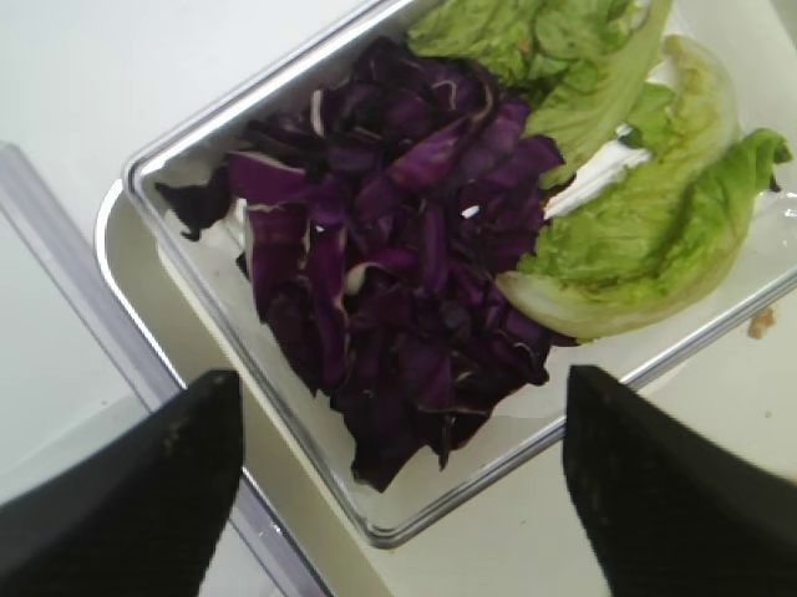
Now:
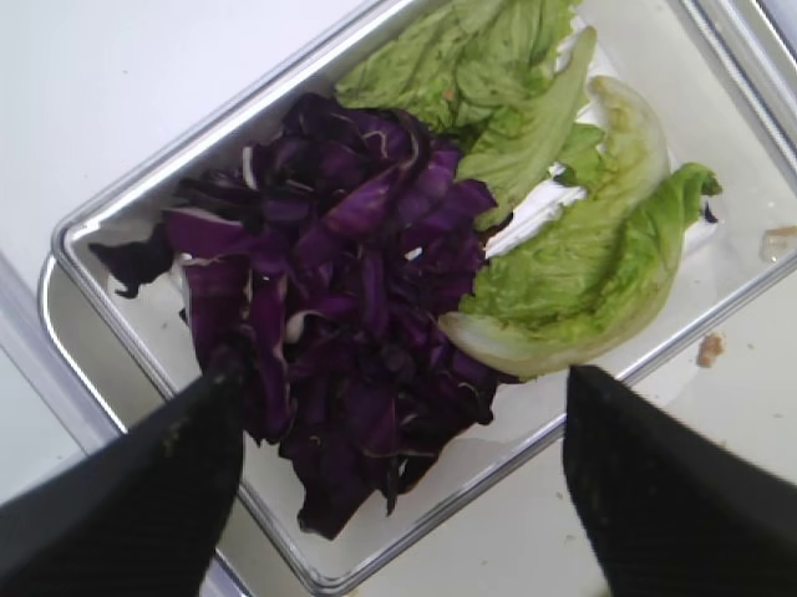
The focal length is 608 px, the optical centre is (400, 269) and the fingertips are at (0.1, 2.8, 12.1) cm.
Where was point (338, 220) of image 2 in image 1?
[403, 171]
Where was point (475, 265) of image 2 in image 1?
[535, 225]
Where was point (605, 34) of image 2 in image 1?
out of view
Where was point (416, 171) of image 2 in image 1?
[486, 123]
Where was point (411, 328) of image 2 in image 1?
[468, 287]
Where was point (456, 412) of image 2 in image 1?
[507, 372]
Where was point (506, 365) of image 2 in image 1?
[564, 326]
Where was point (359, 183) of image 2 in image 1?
[426, 134]
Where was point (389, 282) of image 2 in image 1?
[449, 238]
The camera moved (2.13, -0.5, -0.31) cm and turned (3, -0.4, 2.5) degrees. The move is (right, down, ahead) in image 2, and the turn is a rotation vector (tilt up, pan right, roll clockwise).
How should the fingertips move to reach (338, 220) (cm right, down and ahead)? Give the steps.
Same point in image 1: (403, 171)
Lens distortion: small
Without the rotation = (403, 171) rotated by (-3, 0.4, -2.5) degrees = (404, 203)
Shift in x = 404 - 338 = 66 px
Pixels from centre = 404 - 400 = 4 px
Depth = (focal length × move right - pixels from centre × move ahead) / shift = (608 × 2.13 - 4 × (-0.31)) / 66 = (1295.04 - (-1.24)) / 66 = 1296.28 / 66 = 19.6 cm
Right of the camera = (x - centre x) × depth / focal length = (338 - 400) × 19.6 / 608 = -2.0 cm
Down from the camera = (y - centre y) × depth / focal length = (220 - 269) × 19.6 / 608 = -1.6 cm
Offset = (right, down, depth) - fingertips = (-2.0, -1.6, 19.6) - (0.1, 2.8, 12.1) = (-2.1, -4.4, 7.5) cm
If I closed now, would that point be between the fingertips? no
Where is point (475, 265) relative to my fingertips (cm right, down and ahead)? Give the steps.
Same point in image 1: (535, 225)
Lens distortion: small
Without the rotation = (535, 225) rotated by (-3, 0.4, -2.5) degrees = (538, 251)
Shift in x = 538 - 475 = 63 px
Pixels from centre = 538 - 400 = 138 px
Depth = (focal length × move right - pixels from centre × move ahead) / shift = (608 × 2.13 - 138 × (-0.31)) / 63 = (1295.04 - (-42.78)) / 63 = 1337.82 / 63 = 21.2 cm
Right of the camera = (x - centre x) × depth / focal length = (475 - 400) × 21.2 / 608 = 2.6 cm
Down from the camera = (y - centre y) × depth / focal length = (265 - 269) × 21.2 / 608 = -0.1 cm
Offset = (right, down, depth) - fingertips = (2.6, -0.1, 21.2) - (0.1, 2.8, 12.1) = (2.5, -2.9, 9.1) cm
If I closed now, would that point be between the fingertips? no
